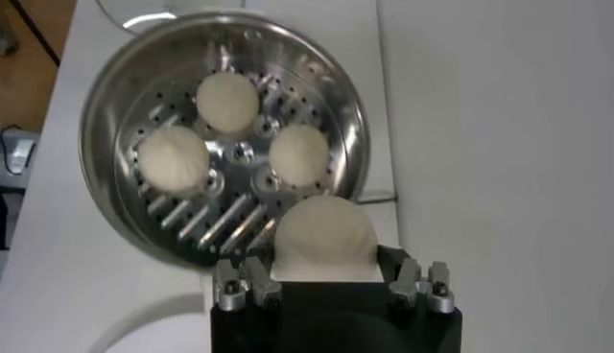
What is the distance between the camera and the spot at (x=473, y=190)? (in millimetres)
406 mm
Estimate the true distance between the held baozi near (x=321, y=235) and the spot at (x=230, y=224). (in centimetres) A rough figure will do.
18 cm
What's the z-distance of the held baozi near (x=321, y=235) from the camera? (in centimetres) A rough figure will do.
23 cm
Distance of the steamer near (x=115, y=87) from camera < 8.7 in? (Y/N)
N
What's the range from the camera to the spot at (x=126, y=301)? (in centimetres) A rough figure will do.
45 cm
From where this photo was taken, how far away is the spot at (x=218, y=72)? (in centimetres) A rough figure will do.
38 cm
